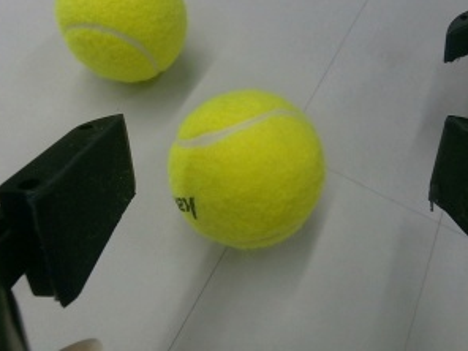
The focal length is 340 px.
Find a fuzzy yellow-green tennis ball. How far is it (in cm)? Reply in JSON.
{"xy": [119, 7], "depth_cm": 15.8}
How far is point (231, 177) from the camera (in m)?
0.120
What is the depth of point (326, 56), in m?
0.231
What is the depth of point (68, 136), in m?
0.083
